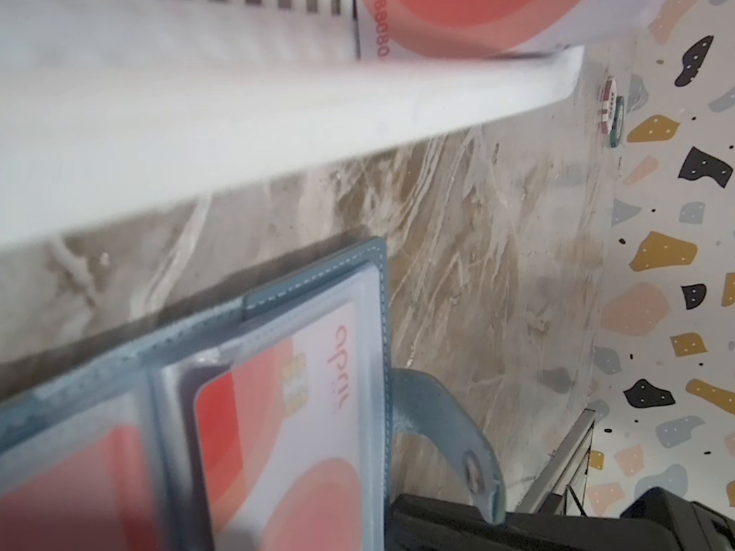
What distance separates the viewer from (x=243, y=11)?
0.300 feet

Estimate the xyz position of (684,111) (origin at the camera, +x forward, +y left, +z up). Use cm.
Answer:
(61.4, -31.0, 15.2)

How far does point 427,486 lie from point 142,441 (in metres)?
0.152

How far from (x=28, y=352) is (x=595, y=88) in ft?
1.381

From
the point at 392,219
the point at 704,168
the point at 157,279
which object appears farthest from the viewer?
the point at 704,168

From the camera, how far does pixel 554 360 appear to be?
39.7 cm

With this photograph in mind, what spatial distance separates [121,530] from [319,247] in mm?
76

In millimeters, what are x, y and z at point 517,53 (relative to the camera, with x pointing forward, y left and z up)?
(117, -29, 43)

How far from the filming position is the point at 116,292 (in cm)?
7.1

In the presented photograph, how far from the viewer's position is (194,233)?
85mm

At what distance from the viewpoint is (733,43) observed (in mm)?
600

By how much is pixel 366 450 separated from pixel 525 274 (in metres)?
0.189

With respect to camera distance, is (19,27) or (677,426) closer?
(19,27)

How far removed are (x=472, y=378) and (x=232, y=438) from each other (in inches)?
6.61

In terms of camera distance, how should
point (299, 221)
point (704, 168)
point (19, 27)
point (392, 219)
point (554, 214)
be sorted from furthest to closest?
point (704, 168) > point (554, 214) > point (392, 219) > point (299, 221) > point (19, 27)

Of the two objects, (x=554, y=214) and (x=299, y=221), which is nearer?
(x=299, y=221)

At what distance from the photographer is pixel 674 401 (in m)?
0.625

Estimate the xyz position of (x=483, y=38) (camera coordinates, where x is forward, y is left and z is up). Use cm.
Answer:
(11.6, -2.2, 4.6)

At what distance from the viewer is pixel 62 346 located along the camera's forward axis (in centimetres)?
6.2

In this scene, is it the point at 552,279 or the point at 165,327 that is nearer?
the point at 165,327

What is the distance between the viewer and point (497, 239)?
0.809 ft

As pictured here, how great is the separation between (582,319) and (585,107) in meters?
0.179

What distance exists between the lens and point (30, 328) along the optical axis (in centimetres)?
5.8
